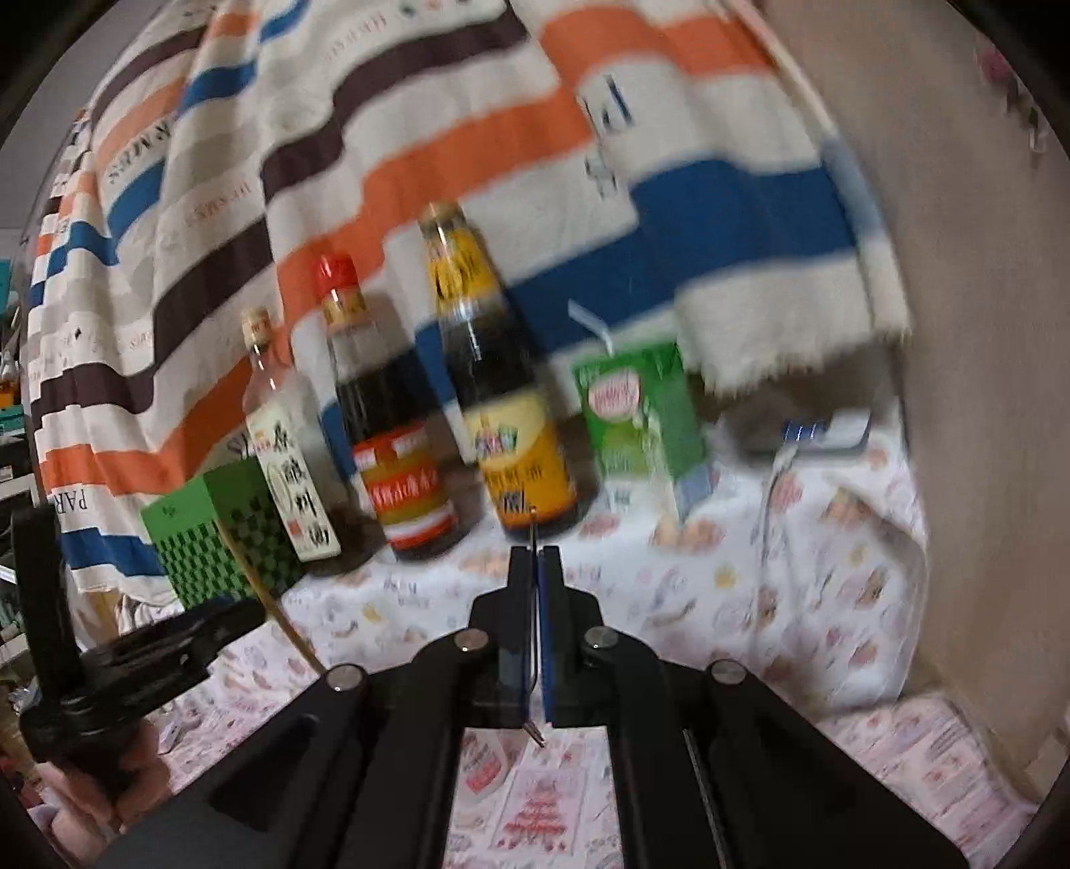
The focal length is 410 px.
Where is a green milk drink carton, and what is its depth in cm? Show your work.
Location: (636, 406)
Opposite edges: (622, 352), (668, 512)
Span in the image = √((668 - 622)² + (512 - 352)²) = 166 px
Real span ≈ 10.2 cm
Depth = focal length · real span / span in the image = 410 · 10.2 / 166 = 25.2 cm
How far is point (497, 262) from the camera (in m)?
0.276
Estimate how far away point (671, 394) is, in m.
0.233
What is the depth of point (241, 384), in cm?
37.7
